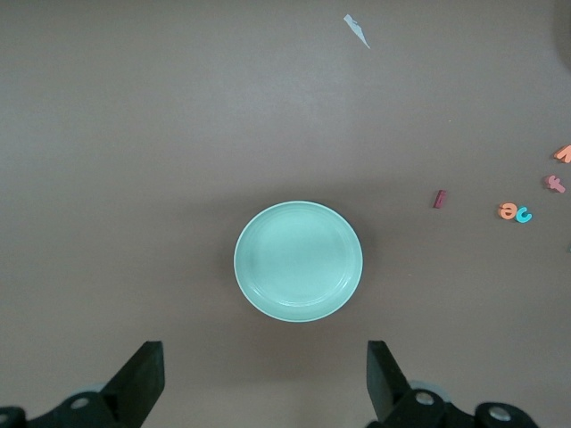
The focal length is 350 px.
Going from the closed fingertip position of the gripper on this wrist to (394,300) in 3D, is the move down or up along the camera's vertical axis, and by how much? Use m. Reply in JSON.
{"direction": "down", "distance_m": 0.074}

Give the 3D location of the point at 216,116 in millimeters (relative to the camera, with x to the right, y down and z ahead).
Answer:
(-105, -149, 507)

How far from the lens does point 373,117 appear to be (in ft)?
1.66

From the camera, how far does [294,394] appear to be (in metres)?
0.61

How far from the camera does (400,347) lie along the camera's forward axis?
0.59 metres

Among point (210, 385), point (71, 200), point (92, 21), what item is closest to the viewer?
point (92, 21)

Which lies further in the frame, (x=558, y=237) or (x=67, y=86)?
(x=558, y=237)

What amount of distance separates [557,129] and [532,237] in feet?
0.55

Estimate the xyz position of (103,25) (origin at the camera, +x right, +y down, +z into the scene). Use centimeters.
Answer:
(-25.8, -27.0, 48.0)

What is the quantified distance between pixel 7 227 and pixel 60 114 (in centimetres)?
20.6

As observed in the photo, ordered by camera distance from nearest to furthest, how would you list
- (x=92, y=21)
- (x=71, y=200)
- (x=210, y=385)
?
(x=92, y=21), (x=71, y=200), (x=210, y=385)

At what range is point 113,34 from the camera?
1.583 feet

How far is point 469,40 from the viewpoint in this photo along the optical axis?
18.93 inches

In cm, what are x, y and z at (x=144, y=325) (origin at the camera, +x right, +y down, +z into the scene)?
(-24.3, 18.2, 58.3)

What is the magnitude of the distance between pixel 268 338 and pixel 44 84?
52.0cm

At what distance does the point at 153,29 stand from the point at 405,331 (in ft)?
1.99

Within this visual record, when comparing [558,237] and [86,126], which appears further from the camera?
[558,237]

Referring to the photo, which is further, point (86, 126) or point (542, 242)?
point (542, 242)

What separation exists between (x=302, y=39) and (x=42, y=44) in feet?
1.21

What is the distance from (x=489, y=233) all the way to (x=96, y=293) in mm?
645

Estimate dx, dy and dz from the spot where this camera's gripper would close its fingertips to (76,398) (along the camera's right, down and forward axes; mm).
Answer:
(-54, -8, -60)

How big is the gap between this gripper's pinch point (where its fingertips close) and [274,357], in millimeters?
466

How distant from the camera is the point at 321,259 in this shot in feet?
1.80

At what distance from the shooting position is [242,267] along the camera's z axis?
53.8 centimetres

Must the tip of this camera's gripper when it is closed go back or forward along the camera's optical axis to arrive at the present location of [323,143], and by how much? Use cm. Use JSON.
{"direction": "forward", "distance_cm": 35.0}

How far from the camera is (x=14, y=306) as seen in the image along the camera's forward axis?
0.58m

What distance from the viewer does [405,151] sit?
20.32 inches
